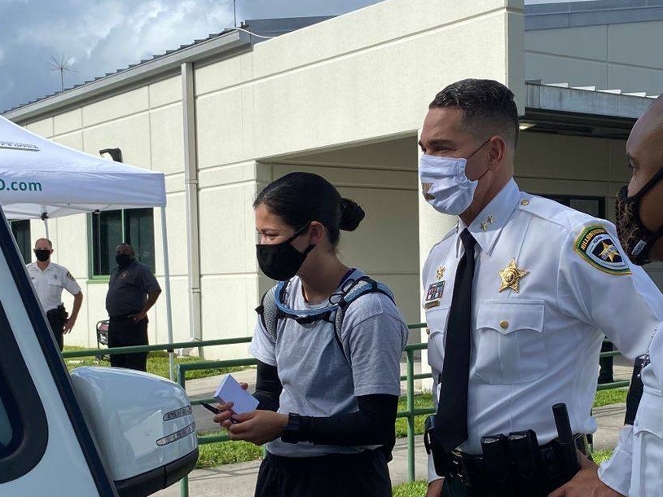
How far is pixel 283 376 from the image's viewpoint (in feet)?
11.4

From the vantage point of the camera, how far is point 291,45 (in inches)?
631

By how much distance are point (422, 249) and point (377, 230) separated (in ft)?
7.63

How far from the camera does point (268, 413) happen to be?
3.21 meters

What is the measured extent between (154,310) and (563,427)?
53.6ft

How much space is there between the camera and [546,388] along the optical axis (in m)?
2.92

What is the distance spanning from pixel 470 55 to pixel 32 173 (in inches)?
198

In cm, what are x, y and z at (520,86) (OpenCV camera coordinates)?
(207, -176, 1274)

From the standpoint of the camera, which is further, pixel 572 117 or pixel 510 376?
pixel 572 117

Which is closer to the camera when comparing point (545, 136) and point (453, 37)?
point (453, 37)

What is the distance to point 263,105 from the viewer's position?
16.6m

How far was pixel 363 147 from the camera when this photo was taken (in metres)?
16.4

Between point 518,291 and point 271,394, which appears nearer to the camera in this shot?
point 518,291

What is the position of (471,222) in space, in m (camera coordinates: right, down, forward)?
(0.39, -0.07, 3.19)

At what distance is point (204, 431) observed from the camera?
30.2 feet

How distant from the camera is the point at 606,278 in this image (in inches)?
114

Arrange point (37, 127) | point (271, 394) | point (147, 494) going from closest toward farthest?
point (147, 494), point (271, 394), point (37, 127)

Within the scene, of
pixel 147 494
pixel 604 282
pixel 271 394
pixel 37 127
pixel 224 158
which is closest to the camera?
pixel 147 494

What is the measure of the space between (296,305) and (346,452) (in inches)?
19.2

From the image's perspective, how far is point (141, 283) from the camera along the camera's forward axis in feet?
43.3

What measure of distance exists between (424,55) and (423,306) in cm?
1053

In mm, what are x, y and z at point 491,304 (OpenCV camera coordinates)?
(417, 145, 2995)

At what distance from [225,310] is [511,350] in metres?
14.7
